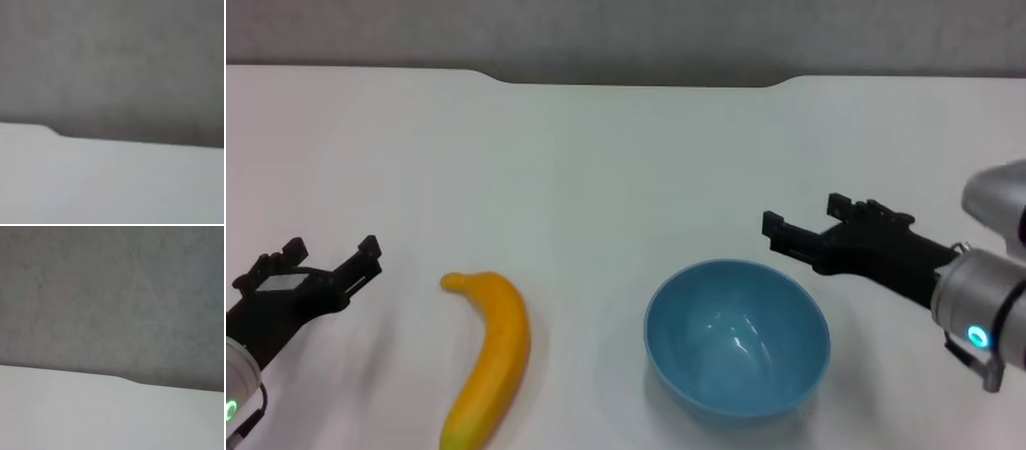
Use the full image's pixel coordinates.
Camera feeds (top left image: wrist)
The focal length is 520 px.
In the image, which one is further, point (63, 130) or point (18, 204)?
point (63, 130)

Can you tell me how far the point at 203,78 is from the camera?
533 mm

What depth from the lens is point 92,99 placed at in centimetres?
60.8

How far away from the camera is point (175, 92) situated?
1.827 ft

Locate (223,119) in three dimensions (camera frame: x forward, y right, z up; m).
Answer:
(0.550, 0.116, -0.007)

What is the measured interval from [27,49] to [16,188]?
0.539 ft

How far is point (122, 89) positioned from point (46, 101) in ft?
0.361

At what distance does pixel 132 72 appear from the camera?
56.5 cm

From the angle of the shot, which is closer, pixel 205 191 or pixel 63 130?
pixel 205 191

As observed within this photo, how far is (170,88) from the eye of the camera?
55.7cm

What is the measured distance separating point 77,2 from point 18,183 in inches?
7.87

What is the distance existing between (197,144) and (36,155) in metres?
0.181

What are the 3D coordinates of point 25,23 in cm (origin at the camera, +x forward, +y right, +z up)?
(58.4, -9.8, 10.0)

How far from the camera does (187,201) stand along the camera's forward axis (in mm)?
472

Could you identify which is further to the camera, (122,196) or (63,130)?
(63,130)

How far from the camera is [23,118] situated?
67.2 cm

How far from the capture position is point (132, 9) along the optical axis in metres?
0.522
